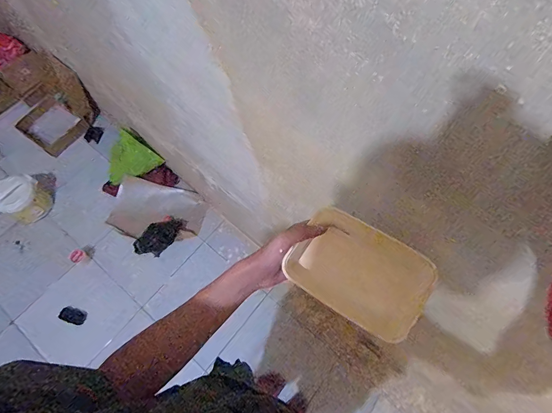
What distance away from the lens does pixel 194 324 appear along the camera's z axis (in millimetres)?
453

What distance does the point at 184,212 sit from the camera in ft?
5.55

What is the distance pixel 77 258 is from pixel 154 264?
13.62 inches

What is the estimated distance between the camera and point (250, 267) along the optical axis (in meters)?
0.45

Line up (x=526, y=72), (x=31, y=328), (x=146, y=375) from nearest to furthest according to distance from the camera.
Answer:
1. (x=526, y=72)
2. (x=146, y=375)
3. (x=31, y=328)

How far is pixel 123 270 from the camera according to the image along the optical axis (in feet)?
5.33

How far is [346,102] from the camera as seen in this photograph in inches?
17.69

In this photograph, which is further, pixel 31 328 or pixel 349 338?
pixel 31 328

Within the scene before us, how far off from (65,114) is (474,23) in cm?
205.7

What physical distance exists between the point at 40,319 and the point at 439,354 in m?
1.77

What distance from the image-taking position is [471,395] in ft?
4.05

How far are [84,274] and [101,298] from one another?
147 millimetres

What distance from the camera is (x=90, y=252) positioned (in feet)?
5.36

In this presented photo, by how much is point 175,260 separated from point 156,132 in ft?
2.08

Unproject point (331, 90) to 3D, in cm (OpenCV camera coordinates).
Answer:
(7.7, -16.1, 45.6)

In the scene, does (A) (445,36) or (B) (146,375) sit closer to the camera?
(A) (445,36)

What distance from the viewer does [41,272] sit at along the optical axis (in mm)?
1649

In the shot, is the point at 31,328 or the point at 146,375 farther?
the point at 31,328

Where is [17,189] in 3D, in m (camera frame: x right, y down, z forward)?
(-1.278, -0.087, 1.636)

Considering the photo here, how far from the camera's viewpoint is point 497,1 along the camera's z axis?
0.25 m

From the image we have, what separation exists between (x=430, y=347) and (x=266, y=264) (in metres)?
1.20

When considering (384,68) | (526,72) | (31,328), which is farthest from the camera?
(31,328)

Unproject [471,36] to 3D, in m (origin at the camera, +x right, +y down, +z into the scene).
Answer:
(0.169, -0.147, 0.284)
